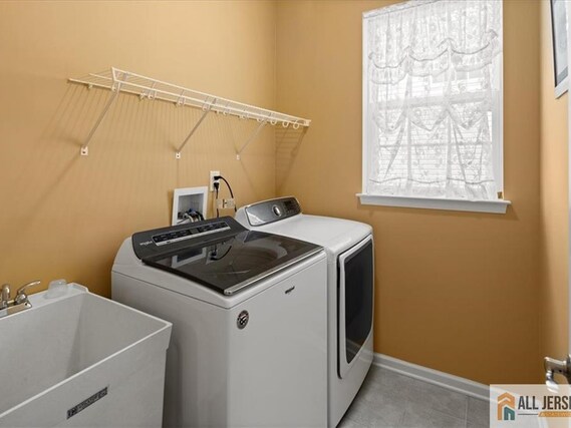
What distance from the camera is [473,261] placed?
1.96 meters

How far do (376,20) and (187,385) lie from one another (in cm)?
230

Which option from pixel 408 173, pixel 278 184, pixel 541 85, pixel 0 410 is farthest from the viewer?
pixel 278 184

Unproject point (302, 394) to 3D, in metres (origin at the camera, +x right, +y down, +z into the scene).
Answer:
(0.08, 0.78, 1.43)

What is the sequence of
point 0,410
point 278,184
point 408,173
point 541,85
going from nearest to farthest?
point 0,410
point 541,85
point 408,173
point 278,184

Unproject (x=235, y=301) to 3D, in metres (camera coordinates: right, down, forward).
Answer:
(-0.16, 0.28, 1.06)

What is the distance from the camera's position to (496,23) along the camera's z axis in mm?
1787

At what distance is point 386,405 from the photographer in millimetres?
1944

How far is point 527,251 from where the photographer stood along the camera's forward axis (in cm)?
179

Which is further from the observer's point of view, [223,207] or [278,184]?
[278,184]

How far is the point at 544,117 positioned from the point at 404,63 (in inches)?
33.4

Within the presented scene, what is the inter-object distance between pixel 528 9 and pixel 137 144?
2.13m

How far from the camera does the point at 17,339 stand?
112cm

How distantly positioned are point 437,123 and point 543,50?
58 centimetres

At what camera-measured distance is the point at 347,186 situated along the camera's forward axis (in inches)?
92.0

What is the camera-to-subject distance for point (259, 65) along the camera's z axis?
2.43m

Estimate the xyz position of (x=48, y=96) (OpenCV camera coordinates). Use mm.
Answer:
(-907, -450, 1304)

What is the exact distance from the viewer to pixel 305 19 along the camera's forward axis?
243cm

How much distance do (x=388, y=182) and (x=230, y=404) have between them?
162 centimetres

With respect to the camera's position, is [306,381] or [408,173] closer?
[306,381]

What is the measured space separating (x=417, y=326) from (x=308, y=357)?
1041 millimetres

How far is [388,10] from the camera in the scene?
208 centimetres

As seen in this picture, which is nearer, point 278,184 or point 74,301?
point 74,301
